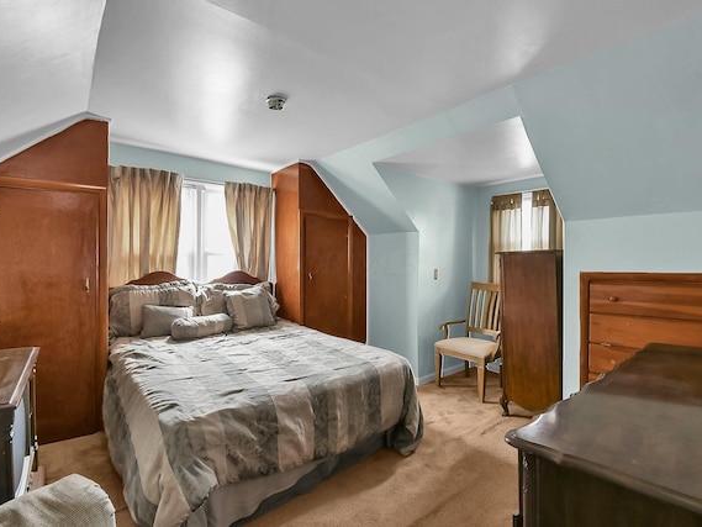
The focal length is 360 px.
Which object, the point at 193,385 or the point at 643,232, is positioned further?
the point at 643,232

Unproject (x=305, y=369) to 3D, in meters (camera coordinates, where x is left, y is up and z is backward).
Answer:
(0.29, -0.65, -2.23)

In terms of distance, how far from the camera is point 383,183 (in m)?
3.54

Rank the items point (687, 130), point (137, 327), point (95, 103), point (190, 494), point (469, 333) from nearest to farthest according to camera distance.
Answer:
point (190, 494) < point (687, 130) < point (95, 103) < point (137, 327) < point (469, 333)

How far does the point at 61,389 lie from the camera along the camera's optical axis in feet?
8.26

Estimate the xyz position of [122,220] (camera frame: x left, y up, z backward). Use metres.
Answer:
(2.04, 0.38, -3.15)

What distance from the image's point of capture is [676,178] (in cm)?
213

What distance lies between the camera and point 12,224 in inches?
94.1

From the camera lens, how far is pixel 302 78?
6.84 feet

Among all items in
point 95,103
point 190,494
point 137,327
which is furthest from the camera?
point 137,327

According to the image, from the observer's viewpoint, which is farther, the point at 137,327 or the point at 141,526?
the point at 137,327

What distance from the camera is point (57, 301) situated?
253cm

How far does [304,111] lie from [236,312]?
185cm

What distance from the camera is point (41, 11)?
112 centimetres

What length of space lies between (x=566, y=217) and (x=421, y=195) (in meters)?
1.46

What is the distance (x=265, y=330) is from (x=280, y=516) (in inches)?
67.7

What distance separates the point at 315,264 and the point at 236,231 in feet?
3.03

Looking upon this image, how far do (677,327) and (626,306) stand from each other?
10.6 inches

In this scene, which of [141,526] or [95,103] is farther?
[95,103]

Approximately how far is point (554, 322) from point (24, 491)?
128 inches

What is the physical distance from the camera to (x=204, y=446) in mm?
1572

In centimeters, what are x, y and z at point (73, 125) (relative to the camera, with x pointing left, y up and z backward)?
(203, 101, -257)

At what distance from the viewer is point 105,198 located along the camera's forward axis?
2.69m
